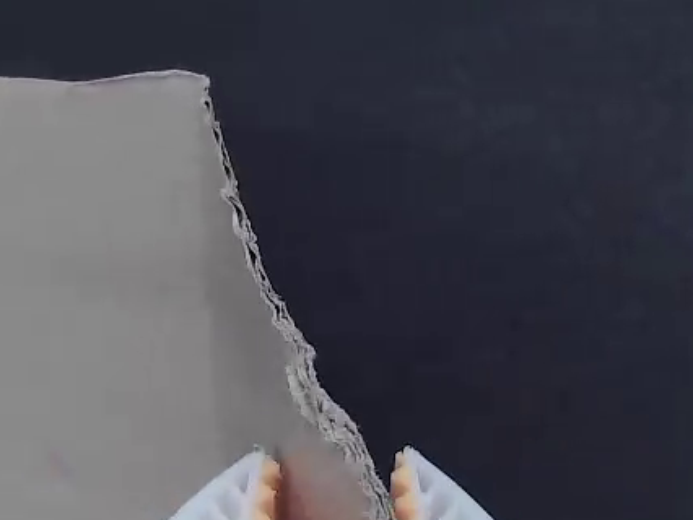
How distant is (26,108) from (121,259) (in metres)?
0.034

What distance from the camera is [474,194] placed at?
12.62 inches

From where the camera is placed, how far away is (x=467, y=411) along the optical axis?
11.34 inches

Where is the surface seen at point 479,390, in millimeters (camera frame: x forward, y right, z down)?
(290, 44, 43)

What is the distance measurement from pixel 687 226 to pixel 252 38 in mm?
205

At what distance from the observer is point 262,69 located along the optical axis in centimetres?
37.7

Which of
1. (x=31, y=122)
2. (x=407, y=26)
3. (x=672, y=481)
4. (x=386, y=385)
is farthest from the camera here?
(x=407, y=26)

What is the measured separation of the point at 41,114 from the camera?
15.5 cm

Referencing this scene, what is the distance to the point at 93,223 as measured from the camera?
160 millimetres

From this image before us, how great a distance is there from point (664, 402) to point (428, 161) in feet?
0.411

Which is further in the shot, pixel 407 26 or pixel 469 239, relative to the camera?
pixel 407 26

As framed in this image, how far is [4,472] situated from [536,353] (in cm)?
17.3

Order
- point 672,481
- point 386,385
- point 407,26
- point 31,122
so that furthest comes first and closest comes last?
point 407,26
point 386,385
point 672,481
point 31,122

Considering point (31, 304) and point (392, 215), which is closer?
point (31, 304)

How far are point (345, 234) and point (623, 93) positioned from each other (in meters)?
0.120

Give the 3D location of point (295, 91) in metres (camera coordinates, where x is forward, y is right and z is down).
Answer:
(0.366, -0.021, -0.070)

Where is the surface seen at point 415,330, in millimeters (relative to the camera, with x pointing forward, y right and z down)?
(305, 24, 24)

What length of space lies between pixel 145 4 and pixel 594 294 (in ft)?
0.867

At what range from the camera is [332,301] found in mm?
320

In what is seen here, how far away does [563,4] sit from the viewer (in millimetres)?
345

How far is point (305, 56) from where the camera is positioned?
14.66 inches

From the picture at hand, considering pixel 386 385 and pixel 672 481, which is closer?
pixel 672 481

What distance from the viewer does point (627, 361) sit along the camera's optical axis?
0.278m
